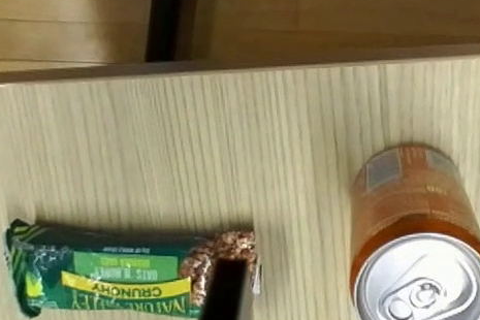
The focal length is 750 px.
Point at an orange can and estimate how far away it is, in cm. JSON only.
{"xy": [422, 265], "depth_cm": 28.9}
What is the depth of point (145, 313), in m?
0.394
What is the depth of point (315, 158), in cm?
38.0
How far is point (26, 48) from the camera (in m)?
1.097
